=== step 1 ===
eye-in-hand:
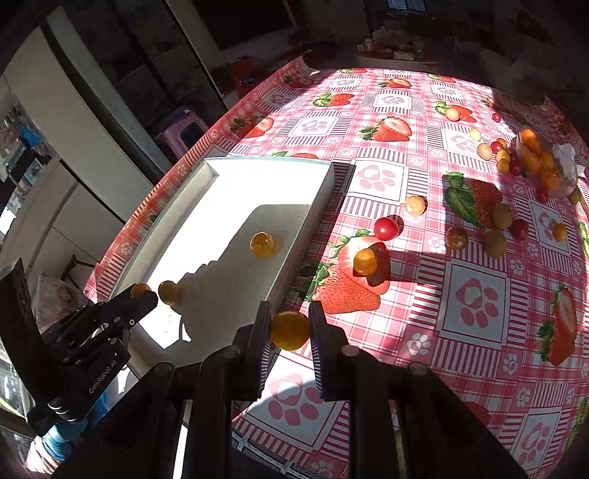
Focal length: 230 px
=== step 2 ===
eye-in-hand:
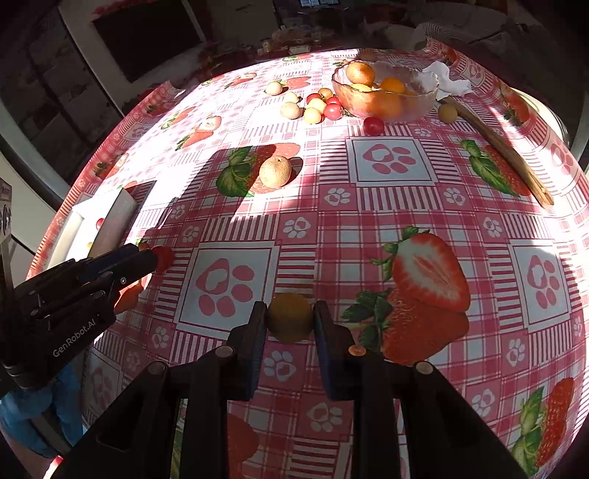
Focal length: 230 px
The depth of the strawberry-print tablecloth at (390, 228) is 14.2 cm.
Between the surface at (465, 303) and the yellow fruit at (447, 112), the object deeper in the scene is the yellow fruit at (447, 112).
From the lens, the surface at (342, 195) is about 16.5 cm away.
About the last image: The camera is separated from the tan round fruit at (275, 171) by 16.7 cm.
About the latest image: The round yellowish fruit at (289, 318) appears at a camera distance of 10.7 cm.
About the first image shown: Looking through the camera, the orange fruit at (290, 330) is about 10.7 cm away.
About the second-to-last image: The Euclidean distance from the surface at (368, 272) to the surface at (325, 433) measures 13.5 cm.
